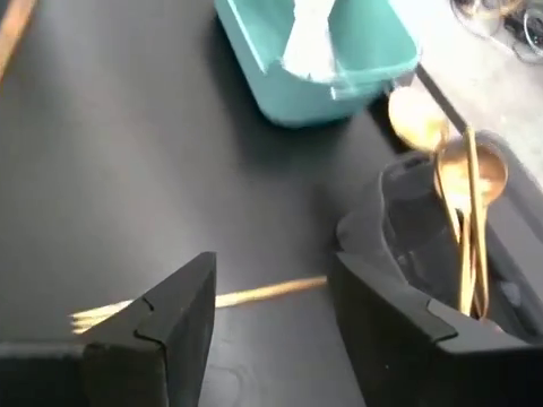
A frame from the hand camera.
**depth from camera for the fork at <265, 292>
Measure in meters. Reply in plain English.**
The range from the camera to the fork at <265, 292> is 0.279 m.

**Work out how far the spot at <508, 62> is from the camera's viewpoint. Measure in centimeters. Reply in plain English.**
Along the camera's viewing axis, the spot at <508, 62> is 216.2 cm out.

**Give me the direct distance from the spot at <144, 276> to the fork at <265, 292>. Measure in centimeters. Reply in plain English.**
distance from the spot at <144, 276> to the fork at <265, 292> is roughly 9.1 cm

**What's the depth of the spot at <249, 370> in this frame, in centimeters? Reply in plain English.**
The camera sees the spot at <249, 370> at a depth of 25.2 cm.

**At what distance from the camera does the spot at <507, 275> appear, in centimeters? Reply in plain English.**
Seen from the camera, the spot at <507, 275> lies at a depth of 33.4 cm.

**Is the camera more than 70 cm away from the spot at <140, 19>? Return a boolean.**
False

